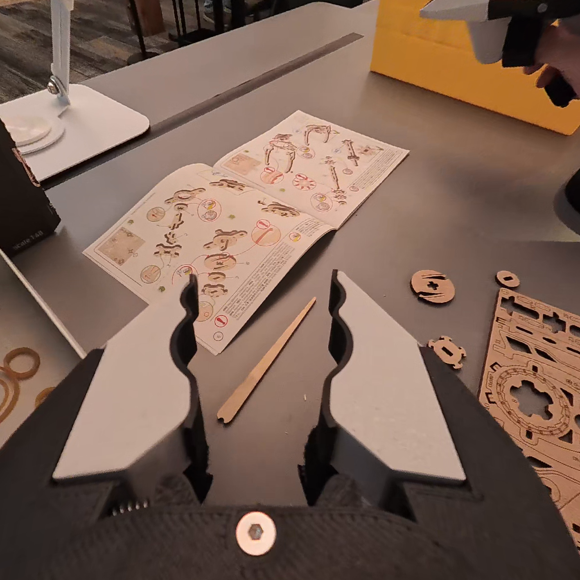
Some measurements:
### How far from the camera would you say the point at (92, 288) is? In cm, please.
About 22.5 cm.

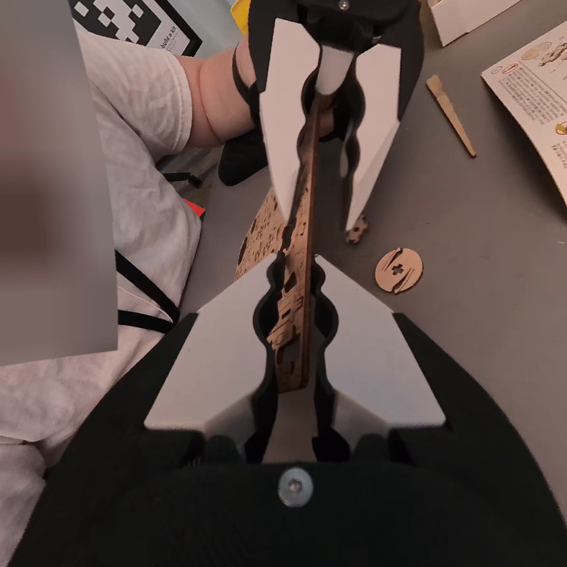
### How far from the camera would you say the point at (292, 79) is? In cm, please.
About 15.1 cm.

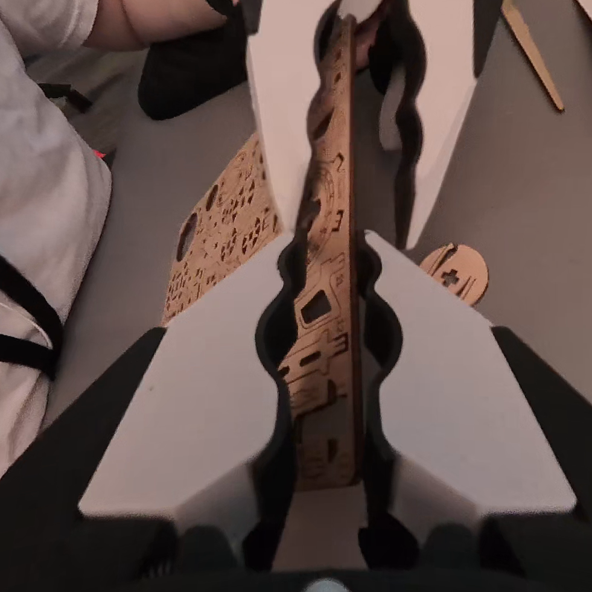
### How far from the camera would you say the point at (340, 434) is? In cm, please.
About 11.6 cm.

